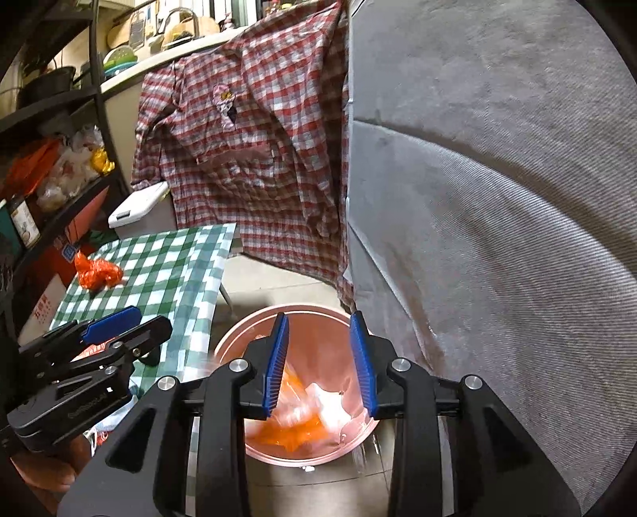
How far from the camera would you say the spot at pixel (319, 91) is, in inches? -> Its depth is about 14.4 inches.
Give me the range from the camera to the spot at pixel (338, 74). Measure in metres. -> I'd say 0.368 metres.
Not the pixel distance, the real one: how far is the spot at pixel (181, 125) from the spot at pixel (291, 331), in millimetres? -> 710 millimetres
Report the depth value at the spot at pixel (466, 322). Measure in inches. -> Estimated at 5.6 inches.
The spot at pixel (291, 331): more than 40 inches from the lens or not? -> No
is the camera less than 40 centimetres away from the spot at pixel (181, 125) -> No
